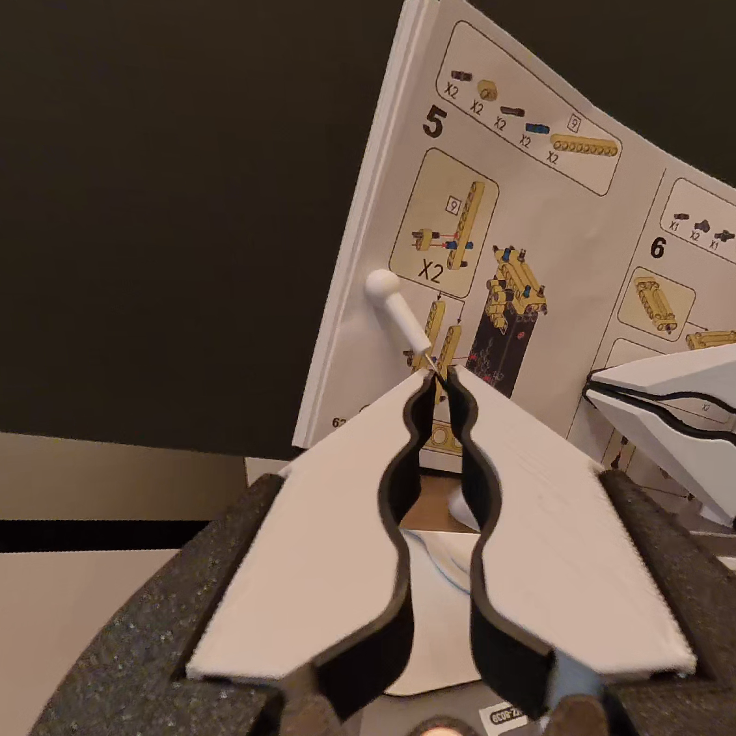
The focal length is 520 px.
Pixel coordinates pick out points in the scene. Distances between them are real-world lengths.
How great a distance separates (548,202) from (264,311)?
0.09m

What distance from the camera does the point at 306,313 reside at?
14.1 centimetres

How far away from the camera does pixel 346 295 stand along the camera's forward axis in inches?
5.85

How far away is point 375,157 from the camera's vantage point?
0.469ft

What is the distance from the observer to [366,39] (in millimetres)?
127

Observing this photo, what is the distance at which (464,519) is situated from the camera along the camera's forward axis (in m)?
0.17

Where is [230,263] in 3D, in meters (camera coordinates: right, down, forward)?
(-0.030, -0.022, 0.129)

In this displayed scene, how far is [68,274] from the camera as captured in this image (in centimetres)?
12.7

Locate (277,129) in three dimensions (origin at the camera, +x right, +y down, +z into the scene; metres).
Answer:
(-0.018, -0.050, 0.125)

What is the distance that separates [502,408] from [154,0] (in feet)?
0.34

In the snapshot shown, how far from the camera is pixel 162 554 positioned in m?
0.28

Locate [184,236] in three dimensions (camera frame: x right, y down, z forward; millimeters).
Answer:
(-38, -27, 127)

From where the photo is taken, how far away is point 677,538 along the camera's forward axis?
0.240ft

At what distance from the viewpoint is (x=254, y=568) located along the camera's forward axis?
0.08 m
